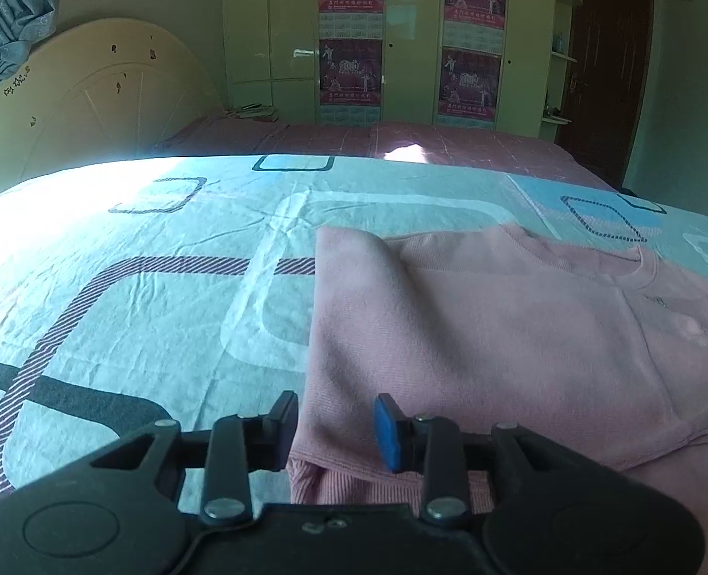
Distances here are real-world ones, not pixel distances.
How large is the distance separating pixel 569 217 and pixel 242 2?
2.39m

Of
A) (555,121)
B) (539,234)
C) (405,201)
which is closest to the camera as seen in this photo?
(539,234)

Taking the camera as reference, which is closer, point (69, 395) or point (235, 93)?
point (69, 395)

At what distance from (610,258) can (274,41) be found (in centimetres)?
236.0

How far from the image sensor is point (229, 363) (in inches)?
8.25

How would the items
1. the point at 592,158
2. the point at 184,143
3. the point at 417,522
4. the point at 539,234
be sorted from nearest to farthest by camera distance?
the point at 417,522 → the point at 539,234 → the point at 184,143 → the point at 592,158

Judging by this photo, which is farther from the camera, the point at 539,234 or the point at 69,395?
the point at 539,234

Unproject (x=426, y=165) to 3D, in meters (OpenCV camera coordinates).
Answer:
(0.099, -0.168, 0.494)

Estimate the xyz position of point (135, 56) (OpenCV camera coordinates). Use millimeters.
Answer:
(-835, -929, 1090)

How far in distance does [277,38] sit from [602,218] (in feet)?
7.43

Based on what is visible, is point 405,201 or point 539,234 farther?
point 405,201

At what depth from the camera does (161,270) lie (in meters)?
0.29

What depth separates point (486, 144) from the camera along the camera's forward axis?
152.3cm

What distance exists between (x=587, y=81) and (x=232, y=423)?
339.7 centimetres

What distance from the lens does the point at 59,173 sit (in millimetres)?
509

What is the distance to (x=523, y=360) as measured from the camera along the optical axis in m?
0.20

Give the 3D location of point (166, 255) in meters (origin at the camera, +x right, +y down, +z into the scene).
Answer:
(-0.165, -0.030, 0.304)

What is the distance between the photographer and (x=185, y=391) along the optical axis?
0.19m

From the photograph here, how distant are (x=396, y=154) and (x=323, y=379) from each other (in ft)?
4.00

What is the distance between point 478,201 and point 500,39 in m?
2.21

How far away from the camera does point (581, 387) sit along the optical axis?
185 millimetres

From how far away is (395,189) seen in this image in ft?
1.38

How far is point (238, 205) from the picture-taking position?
382mm
